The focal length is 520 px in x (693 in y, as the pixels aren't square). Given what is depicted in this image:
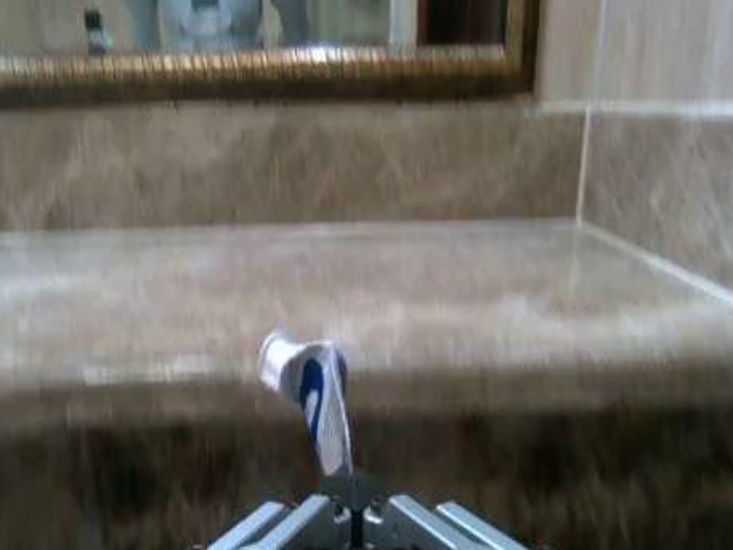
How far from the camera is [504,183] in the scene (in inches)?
29.57

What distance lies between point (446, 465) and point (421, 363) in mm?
72

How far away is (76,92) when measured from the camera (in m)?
0.68

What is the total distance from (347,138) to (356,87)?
0.172 feet

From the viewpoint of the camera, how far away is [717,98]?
1.696 feet

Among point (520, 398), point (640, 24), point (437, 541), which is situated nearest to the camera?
point (437, 541)

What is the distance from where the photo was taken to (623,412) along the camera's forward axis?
0.42 metres

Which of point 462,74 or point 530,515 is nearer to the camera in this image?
point 530,515

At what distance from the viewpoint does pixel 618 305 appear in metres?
0.49

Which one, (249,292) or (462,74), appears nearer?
(249,292)

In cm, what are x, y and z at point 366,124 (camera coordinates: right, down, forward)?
(-0.3, -15.5, 73.2)

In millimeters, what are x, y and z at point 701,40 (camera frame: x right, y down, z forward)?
(318, -166, 534)

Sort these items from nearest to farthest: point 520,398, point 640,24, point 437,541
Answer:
point 437,541 < point 520,398 < point 640,24

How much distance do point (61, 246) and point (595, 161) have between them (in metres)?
0.69

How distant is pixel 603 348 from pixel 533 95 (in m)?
0.36

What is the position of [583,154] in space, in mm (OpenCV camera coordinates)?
(286, -119, 727)

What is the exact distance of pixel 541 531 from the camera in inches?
17.21

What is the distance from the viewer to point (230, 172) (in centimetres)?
72.3

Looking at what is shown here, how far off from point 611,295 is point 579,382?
0.13 m

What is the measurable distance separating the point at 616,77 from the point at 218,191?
0.52 meters

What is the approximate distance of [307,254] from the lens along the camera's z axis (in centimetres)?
62.4

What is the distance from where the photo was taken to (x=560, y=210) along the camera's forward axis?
76.2 centimetres

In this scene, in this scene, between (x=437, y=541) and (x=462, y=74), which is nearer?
(x=437, y=541)
